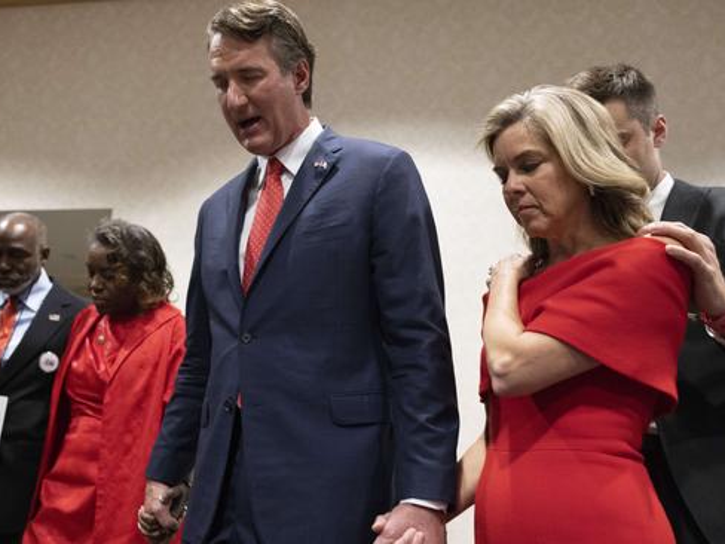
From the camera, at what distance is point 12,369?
2.88 m

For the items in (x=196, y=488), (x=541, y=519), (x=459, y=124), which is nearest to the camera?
(x=541, y=519)

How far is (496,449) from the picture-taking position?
1.42 m

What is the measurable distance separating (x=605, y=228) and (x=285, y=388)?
1.96 ft

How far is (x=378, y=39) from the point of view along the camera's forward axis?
458cm

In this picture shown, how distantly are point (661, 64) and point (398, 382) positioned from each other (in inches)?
132

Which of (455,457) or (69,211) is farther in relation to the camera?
(69,211)

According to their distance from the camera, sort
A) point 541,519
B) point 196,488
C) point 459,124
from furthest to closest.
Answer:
point 459,124, point 196,488, point 541,519

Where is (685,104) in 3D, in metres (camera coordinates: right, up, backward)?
(1.52, 0.79, -4.24)

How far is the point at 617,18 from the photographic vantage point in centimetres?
439

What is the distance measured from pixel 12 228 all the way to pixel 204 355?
1630 mm

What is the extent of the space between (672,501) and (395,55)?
334 cm

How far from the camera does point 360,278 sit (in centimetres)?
155

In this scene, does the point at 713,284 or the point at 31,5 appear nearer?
the point at 713,284

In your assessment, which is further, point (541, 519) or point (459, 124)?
point (459, 124)

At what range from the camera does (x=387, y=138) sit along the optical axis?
14.5ft

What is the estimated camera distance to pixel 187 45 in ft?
15.6

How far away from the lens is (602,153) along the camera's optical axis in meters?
1.46

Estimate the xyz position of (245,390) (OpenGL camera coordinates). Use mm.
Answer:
(-203, -205, -1520)

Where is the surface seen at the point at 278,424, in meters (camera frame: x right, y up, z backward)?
(-0.14, -0.26, -1.48)

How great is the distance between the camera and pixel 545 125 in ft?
4.78

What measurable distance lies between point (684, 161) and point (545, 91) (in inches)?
116

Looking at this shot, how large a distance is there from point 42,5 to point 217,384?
4109mm
